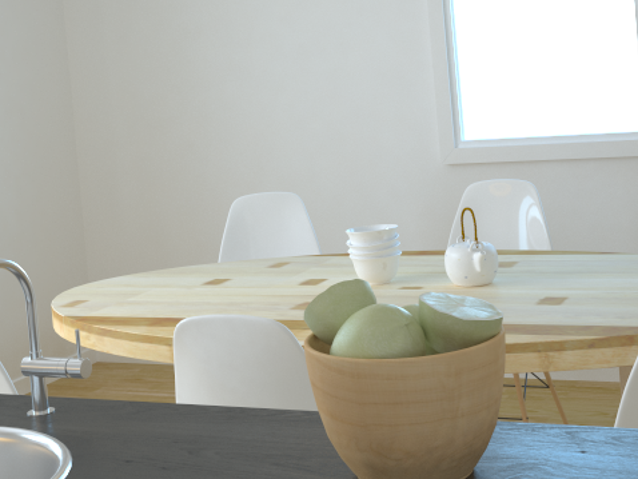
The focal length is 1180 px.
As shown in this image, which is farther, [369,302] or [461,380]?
[369,302]

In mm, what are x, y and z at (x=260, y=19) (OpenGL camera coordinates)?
(-259, 978, -5191)

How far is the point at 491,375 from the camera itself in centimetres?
117

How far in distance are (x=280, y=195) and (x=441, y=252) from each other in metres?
0.82

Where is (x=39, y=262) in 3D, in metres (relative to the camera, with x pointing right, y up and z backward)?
(-1.29, -0.10, -5.50)

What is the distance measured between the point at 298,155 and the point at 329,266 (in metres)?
1.54

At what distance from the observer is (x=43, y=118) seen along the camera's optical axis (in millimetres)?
5513

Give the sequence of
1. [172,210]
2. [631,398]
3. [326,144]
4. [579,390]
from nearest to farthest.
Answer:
[631,398] → [579,390] → [326,144] → [172,210]

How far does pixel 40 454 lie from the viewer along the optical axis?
146 cm

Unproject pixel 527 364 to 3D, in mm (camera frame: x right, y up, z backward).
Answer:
(454, -269, -2623)

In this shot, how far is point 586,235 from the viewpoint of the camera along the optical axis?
474cm

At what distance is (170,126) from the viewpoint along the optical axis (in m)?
5.49

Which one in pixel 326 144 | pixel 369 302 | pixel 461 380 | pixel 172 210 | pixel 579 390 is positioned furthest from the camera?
pixel 172 210

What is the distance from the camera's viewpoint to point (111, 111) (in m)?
5.62

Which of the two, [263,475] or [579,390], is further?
[579,390]

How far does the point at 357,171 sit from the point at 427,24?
71 cm

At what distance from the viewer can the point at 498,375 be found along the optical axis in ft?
3.88

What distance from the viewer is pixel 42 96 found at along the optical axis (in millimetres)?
5501

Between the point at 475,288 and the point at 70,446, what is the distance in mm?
1927

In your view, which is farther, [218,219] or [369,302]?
[218,219]

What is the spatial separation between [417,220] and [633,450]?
3.80 metres

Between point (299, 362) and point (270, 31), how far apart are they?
3.11 m

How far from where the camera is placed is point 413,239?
16.6ft
